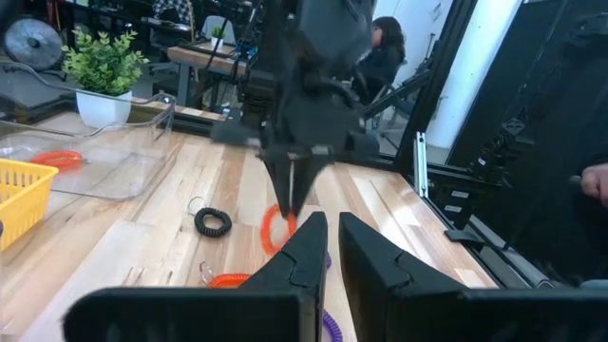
From the viewpoint of this photo, the yellow tray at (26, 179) is 0.311 meters away.
Horizontally, the yellow tray is offset from the gripper to the left.
